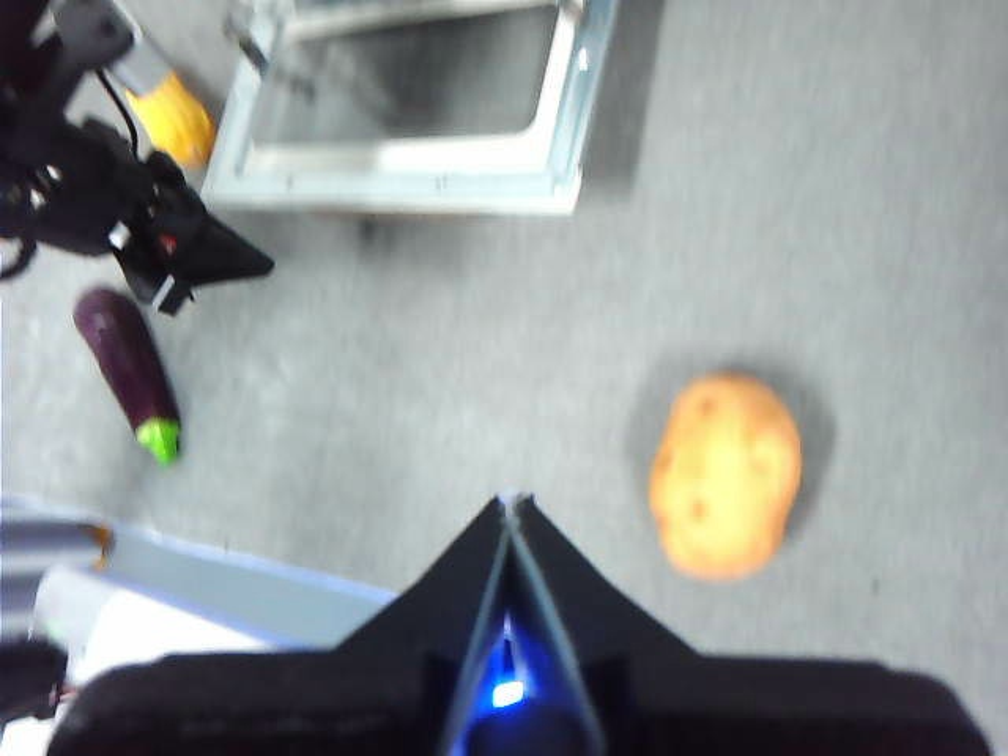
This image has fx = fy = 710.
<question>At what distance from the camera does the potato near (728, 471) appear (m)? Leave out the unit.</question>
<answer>0.313</answer>
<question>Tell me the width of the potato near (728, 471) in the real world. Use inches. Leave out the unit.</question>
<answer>2.6</answer>
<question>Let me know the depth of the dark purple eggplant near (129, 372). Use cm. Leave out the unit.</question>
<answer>53.8</answer>
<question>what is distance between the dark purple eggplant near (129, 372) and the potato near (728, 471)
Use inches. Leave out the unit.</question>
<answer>17.6</answer>
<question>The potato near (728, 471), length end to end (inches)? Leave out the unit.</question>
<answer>3.8</answer>
